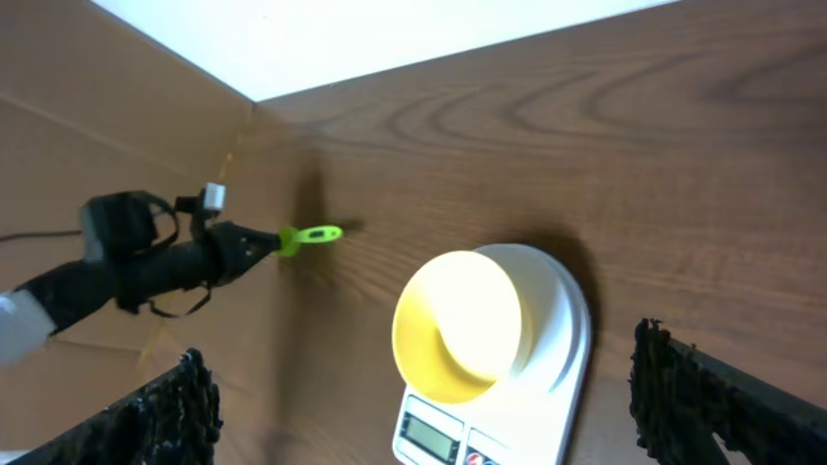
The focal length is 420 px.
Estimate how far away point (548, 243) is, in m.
0.388
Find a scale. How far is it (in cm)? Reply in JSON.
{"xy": [507, 428], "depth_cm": 33.1}
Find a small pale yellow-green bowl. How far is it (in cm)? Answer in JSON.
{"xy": [458, 336], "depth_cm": 36.4}
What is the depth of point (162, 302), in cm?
90.1
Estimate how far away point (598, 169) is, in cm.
38.0
